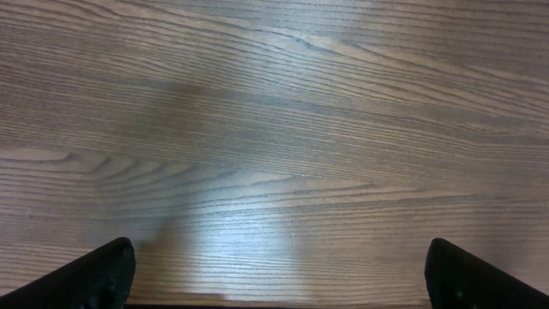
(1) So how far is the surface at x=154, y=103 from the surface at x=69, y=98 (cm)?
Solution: Estimated: 8.7 cm.
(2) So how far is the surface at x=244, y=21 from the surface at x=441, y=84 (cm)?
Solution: Estimated: 24.6 cm.
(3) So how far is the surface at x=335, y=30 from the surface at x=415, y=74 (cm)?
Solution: Estimated: 11.1 cm.
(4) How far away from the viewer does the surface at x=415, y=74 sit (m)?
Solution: Estimated at 0.329 m.
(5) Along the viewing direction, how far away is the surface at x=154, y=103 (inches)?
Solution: Its depth is about 11.9 in.
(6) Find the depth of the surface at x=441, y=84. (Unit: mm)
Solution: It's about 337 mm away.
